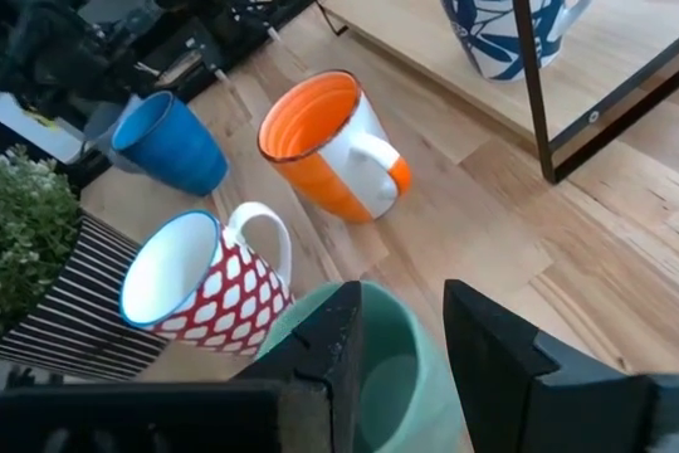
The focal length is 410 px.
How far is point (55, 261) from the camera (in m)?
0.30
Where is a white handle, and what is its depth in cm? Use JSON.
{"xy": [252, 209], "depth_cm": 27.7}
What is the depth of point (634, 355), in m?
0.22
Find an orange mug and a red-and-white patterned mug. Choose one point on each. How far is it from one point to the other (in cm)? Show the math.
Orange mug: at (325, 145), depth ≈ 26.3 cm
Red-and-white patterned mug: at (204, 295), depth ≈ 24.3 cm
Offset in the image plane ≈ 11.7 cm
Depth offset = 26.3 - 24.3 = 2.0 cm
Distance = √(offset in the image plane² + depth offset²) = √(11.7² + 2.0²) = 11.9 cm
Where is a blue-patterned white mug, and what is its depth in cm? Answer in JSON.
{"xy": [501, 63], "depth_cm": 28.3}
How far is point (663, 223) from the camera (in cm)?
24.4
